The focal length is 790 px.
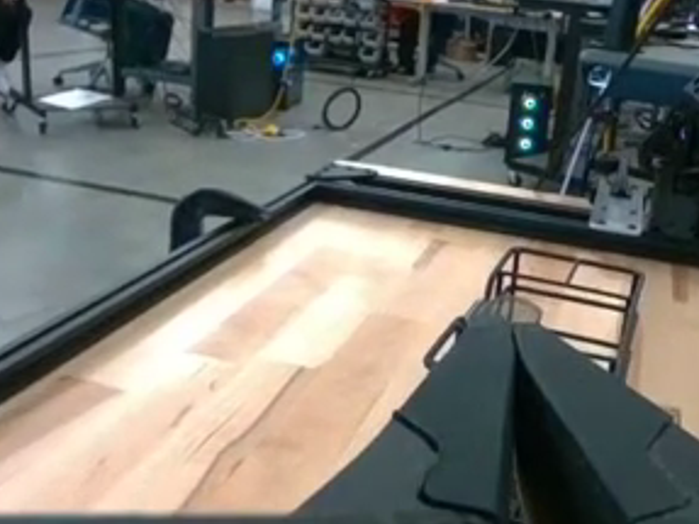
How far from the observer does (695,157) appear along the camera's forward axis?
68.2cm

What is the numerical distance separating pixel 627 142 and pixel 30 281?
2.01m

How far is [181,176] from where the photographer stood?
10.694 ft

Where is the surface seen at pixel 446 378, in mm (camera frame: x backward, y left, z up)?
(-85, -11, -13)

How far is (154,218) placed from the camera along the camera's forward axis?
9.378 ft

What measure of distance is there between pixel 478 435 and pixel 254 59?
381.3 centimetres

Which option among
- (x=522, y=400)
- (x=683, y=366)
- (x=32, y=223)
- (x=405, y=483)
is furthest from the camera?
(x=32, y=223)

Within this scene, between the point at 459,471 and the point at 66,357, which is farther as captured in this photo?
the point at 66,357

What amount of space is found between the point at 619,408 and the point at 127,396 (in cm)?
43.6

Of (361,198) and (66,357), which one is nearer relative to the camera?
(66,357)

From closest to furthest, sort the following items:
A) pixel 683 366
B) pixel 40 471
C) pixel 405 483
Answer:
pixel 405 483, pixel 40 471, pixel 683 366

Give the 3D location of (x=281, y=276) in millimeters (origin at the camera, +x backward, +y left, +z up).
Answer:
(-645, 52, -11)

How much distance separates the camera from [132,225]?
9.191ft

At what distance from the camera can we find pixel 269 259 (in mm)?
676

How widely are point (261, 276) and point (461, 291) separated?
16.0 centimetres

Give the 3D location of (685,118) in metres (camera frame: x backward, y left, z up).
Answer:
(-0.673, -0.302, 0.129)

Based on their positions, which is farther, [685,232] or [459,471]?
[685,232]

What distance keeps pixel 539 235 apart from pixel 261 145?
304.1cm

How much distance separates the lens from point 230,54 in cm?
365.9

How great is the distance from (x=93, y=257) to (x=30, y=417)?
7.093 feet

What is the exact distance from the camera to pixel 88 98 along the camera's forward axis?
3856 millimetres

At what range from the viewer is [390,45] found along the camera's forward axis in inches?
173.08

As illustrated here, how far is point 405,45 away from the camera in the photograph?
445.1 cm
